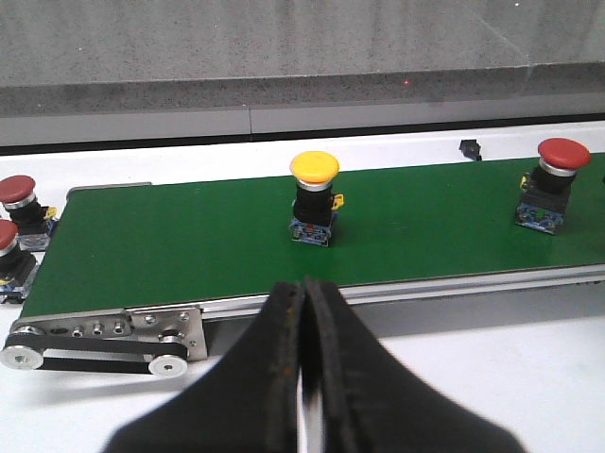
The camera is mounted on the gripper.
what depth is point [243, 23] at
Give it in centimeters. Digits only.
73.2
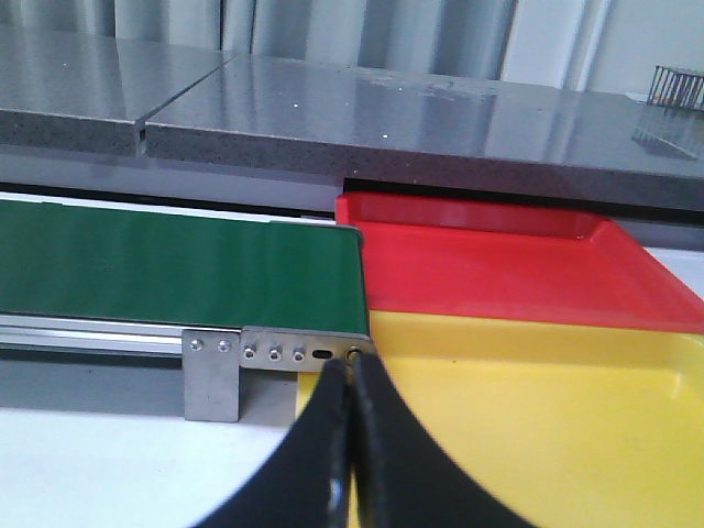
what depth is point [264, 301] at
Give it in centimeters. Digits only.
34.6
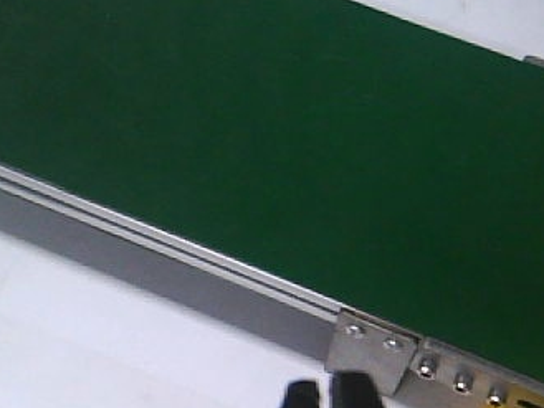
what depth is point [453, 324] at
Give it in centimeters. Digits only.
31.1
